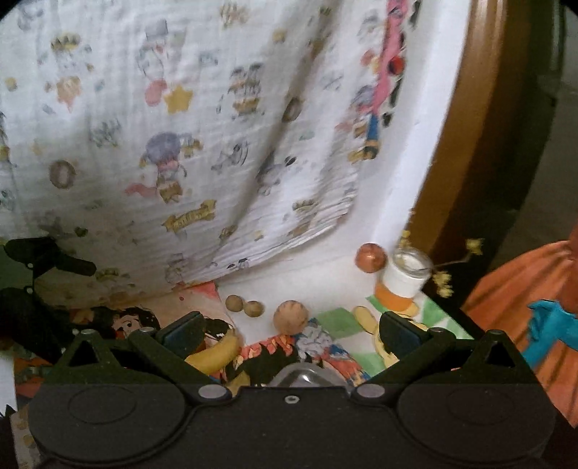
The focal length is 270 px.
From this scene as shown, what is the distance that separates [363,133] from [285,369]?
371 millimetres

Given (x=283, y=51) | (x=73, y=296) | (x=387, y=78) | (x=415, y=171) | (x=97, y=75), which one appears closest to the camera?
(x=97, y=75)

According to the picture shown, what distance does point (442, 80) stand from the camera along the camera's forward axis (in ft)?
1.283

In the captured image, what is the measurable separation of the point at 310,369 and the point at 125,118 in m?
0.381

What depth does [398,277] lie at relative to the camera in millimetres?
455

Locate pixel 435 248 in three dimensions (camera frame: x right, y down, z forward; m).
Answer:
(0.303, -0.001, 0.514)

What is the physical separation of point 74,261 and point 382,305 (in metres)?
0.508

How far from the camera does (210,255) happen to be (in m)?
0.384

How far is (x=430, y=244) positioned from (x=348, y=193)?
0.211 m

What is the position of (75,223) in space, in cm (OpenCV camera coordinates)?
(-25.5, -3.0, 24.2)

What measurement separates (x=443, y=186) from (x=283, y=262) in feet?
1.130

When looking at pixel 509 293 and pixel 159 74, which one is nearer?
pixel 159 74

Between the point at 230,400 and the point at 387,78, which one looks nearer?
the point at 230,400

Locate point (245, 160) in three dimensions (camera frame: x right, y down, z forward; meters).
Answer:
(-0.057, -0.109, 0.317)

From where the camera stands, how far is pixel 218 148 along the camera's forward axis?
288 millimetres

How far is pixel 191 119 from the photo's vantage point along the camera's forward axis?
0.252 metres

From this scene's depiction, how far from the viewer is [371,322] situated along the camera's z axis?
45.8 cm

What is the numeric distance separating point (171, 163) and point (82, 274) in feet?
0.565

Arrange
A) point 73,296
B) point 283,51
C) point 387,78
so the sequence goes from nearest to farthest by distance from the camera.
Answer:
point 283,51 → point 73,296 → point 387,78

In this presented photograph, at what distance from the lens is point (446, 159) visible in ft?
1.420

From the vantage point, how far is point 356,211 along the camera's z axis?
0.539m

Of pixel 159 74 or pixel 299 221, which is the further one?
pixel 299 221

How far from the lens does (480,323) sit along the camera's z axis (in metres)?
0.609
